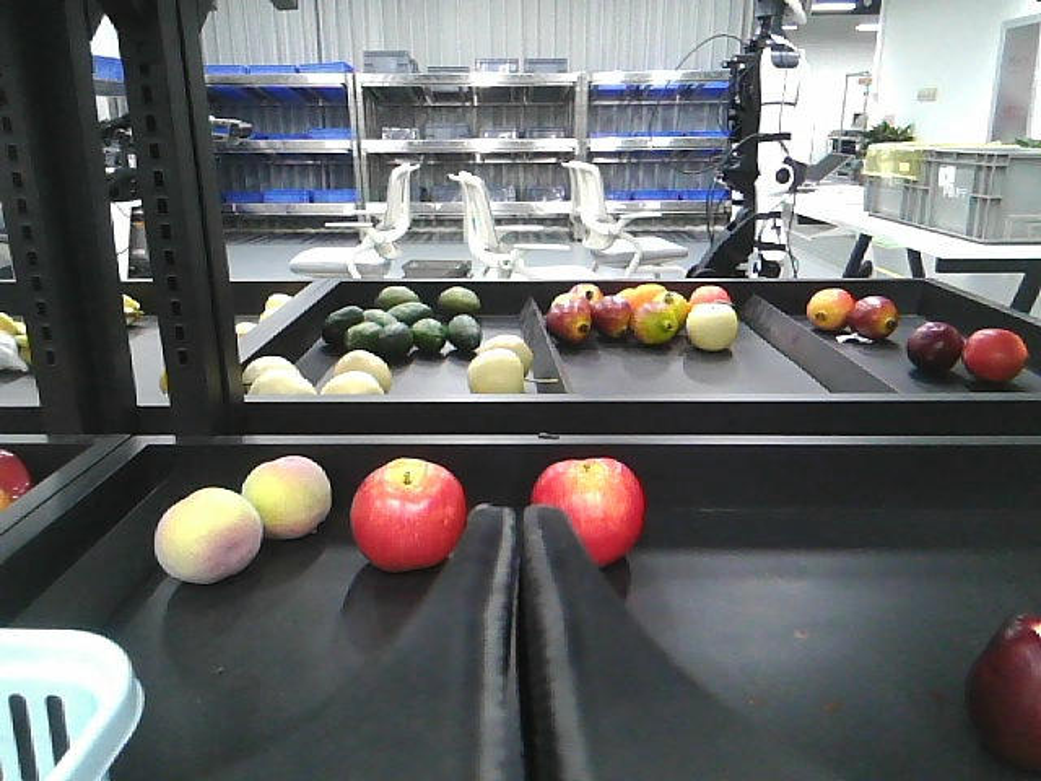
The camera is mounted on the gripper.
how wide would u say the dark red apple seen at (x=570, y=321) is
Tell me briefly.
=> Around 2.9 inches, I'd say.
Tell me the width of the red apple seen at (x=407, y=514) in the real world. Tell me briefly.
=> The red apple seen at (x=407, y=514): about 3.8 inches.
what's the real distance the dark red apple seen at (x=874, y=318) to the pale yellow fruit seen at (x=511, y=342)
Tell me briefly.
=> Straight line: 25.4 inches.
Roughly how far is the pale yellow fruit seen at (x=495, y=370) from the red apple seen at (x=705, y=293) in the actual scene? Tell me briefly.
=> Just about 23.3 inches.
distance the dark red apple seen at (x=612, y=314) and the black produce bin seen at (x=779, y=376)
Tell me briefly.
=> roughly 11.9 inches
